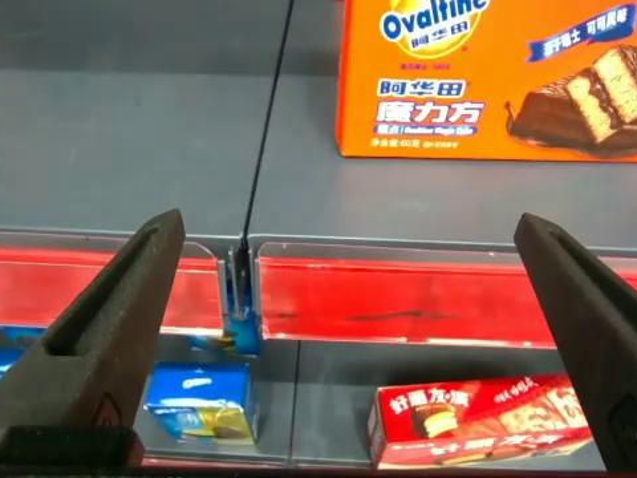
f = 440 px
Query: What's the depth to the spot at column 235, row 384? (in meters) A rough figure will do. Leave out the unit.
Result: 0.44
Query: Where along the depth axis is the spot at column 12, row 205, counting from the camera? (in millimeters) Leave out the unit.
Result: 205
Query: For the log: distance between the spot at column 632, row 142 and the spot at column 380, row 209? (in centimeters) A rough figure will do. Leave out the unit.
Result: 13
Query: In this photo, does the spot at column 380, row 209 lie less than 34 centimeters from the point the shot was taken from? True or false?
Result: True
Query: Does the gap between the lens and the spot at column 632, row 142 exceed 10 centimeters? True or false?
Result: True
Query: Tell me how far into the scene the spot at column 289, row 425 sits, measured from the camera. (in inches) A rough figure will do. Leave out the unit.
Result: 21
